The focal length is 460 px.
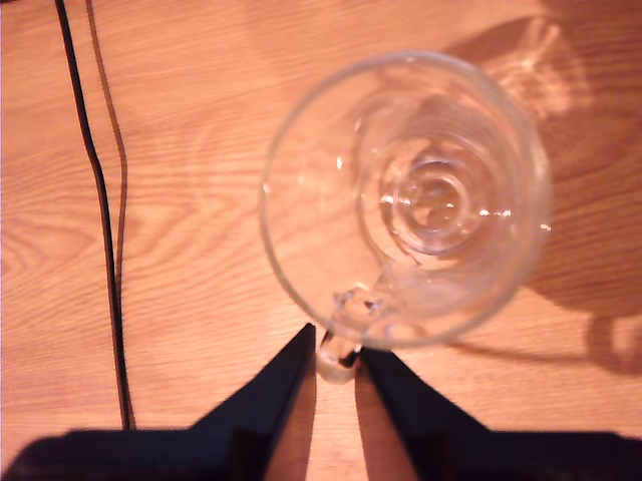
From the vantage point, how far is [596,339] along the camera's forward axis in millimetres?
187

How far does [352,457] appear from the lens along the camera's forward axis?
226 millimetres

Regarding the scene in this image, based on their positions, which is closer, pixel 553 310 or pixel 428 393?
pixel 428 393

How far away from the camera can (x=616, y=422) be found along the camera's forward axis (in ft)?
0.610

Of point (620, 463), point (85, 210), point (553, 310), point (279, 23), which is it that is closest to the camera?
point (620, 463)

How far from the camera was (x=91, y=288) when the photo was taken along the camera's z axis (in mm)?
274

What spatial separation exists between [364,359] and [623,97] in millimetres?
154

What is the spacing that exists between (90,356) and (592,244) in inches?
10.83

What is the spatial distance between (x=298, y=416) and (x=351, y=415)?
0.137m

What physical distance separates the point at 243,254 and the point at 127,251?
75mm

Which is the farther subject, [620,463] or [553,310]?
[553,310]

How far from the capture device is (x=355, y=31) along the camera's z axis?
0.698ft

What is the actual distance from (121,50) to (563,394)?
28.1 centimetres

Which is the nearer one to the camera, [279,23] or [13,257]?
[279,23]

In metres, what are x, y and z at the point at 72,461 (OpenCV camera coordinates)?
(-0.030, 0.026, 0.053)

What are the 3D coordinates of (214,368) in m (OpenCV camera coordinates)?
(-0.061, 0.070, 0.249)

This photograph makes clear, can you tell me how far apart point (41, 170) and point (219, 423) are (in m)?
0.266

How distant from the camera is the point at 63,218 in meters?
0.278

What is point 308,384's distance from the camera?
107 millimetres

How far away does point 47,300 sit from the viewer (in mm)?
286

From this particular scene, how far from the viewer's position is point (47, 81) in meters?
0.276

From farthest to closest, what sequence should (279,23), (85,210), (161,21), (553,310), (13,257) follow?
(13,257), (85,210), (161,21), (279,23), (553,310)

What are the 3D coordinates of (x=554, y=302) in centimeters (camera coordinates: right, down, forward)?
(9.5, 2.6, 19.1)
